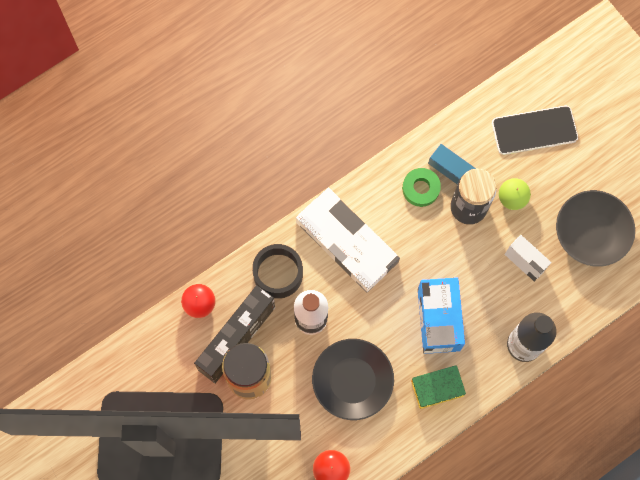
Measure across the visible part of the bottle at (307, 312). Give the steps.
True span: about 5.8 cm
Edges: (294, 312), (327, 312)
Span in pixels = 327 - 294 = 33 px
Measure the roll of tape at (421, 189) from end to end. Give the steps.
True span: about 7.4 cm
Edges: (421, 168), (421, 206)
Span in pixels = 206 - 168 = 38 px
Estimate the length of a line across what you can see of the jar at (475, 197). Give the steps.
True span: about 7.0 cm
Edges: (456, 188), (490, 205)
Span in pixels = sqrt((490 - 456)^2 + (205 - 188)^2) = 38 px
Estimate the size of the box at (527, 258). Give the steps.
True span: about 7.6 cm
Edges: (512, 244), (543, 272)
Span in pixels = sqrt((543 - 512)^2 + (272 - 244)^2) = 42 px
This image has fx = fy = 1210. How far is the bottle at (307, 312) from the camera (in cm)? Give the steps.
Depth = focal length * true span / span in pixels = 1210 * 5.8 / 33 = 212.7 cm
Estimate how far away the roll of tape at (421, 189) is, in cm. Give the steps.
Depth = focal length * true span / span in pixels = 1210 * 7.4 / 38 = 235.6 cm
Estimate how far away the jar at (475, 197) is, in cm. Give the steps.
Depth = focal length * true span / span in pixels = 1210 * 7.0 / 38 = 222.9 cm
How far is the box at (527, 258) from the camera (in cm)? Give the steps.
Depth = focal length * true span / span in pixels = 1210 * 7.6 / 42 = 219.0 cm
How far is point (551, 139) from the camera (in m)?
2.327
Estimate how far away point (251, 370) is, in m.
2.067
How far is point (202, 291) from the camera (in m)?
2.197
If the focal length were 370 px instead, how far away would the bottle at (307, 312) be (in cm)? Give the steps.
Depth = focal length * true span / span in pixels = 370 * 5.8 / 33 = 65.0 cm
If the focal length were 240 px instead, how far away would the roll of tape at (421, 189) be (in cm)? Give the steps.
Depth = focal length * true span / span in pixels = 240 * 7.4 / 38 = 46.7 cm
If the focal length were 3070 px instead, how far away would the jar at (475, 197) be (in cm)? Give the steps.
Depth = focal length * true span / span in pixels = 3070 * 7.0 / 38 = 565.5 cm
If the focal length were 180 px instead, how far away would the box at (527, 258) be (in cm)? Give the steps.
Depth = focal length * true span / span in pixels = 180 * 7.6 / 42 = 32.6 cm
